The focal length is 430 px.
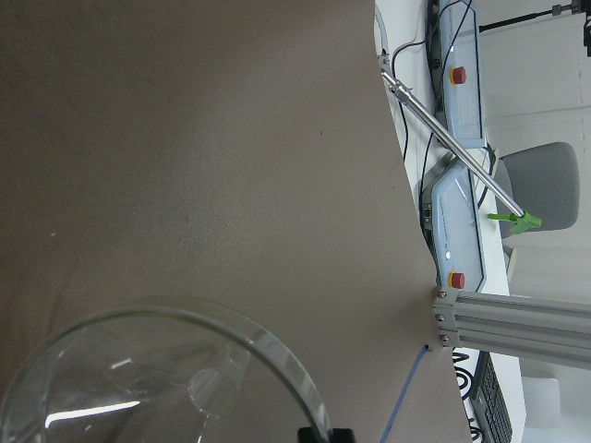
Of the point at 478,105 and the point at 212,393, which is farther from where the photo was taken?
the point at 478,105

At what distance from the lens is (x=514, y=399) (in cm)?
128.4

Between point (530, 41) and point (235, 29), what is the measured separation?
2.171m

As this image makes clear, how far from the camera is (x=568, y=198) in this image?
1.675 meters

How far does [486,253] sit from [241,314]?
933 mm

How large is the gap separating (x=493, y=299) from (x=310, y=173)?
0.866 feet

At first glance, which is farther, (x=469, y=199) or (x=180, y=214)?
(x=469, y=199)

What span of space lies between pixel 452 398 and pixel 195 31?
504 mm

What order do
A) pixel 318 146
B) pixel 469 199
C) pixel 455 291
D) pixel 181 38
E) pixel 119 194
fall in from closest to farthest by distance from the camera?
pixel 119 194 → pixel 181 38 → pixel 318 146 → pixel 455 291 → pixel 469 199

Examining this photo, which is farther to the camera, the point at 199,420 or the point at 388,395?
the point at 388,395

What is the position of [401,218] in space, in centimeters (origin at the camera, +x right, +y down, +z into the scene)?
(10.0, -0.5, 40.5)

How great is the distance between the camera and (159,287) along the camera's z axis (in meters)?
0.201

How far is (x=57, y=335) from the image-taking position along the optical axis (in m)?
0.164

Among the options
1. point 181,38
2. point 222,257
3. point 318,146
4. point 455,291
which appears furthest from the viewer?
point 455,291

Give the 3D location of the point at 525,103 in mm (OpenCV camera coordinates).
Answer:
(1108, -576, 2058)

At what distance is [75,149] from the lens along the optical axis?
170 mm

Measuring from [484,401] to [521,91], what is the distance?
1636mm

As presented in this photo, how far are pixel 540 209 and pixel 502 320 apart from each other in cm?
156.1

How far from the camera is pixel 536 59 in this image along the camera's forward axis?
6.452ft

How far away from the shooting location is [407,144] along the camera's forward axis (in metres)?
0.634

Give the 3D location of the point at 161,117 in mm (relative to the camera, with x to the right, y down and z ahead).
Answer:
(-63, -50, 201)

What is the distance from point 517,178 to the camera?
1.725 m

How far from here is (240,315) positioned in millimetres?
241
